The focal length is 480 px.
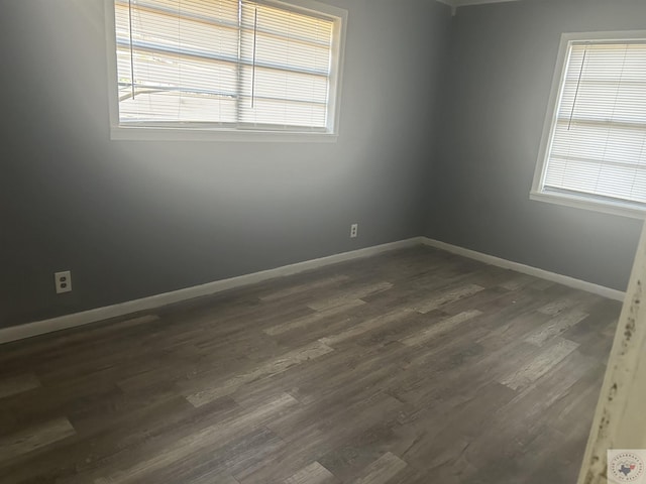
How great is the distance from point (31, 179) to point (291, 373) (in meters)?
1.74

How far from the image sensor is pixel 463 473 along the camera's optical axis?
194cm

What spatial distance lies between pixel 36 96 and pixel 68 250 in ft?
2.81

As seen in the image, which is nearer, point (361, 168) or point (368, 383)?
point (368, 383)

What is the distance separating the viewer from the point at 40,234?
2.66 meters

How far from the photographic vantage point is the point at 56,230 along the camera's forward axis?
8.87 feet

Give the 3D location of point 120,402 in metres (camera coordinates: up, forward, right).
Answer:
(-0.75, 2.21, -0.94)

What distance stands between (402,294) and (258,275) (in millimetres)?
1150

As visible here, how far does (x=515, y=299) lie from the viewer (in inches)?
151

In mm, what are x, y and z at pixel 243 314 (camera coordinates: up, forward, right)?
(-486, 3221, -533)

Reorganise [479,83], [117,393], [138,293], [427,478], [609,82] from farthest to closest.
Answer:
[479,83] → [609,82] → [138,293] → [117,393] → [427,478]

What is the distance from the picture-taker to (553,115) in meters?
4.20

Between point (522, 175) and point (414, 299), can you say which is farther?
point (522, 175)

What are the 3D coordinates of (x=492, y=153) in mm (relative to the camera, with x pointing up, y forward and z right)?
(854, 4629, 1635)

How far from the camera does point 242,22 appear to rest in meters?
3.25

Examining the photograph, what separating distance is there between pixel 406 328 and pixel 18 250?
235cm

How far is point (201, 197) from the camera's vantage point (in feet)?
10.9

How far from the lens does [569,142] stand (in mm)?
4180

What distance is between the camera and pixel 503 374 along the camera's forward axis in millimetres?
2723

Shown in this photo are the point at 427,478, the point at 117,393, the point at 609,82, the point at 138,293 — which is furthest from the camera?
the point at 609,82

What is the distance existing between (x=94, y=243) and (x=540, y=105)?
12.4 feet

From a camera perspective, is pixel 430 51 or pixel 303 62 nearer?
pixel 303 62

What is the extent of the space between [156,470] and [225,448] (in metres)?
0.28
